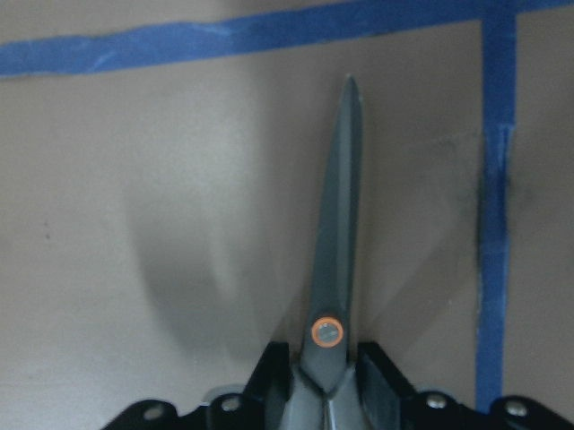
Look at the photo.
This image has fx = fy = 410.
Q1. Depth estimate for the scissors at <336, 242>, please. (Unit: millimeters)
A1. Roughly 135 mm

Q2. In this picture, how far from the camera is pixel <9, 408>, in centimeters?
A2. Roughly 15.8 cm

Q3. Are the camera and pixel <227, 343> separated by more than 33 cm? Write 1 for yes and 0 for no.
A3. 0

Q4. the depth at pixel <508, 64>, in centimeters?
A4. Roughly 12.4 cm

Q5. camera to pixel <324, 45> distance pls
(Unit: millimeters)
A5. Roughly 122 mm

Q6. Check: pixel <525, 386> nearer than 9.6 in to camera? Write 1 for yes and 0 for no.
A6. 1

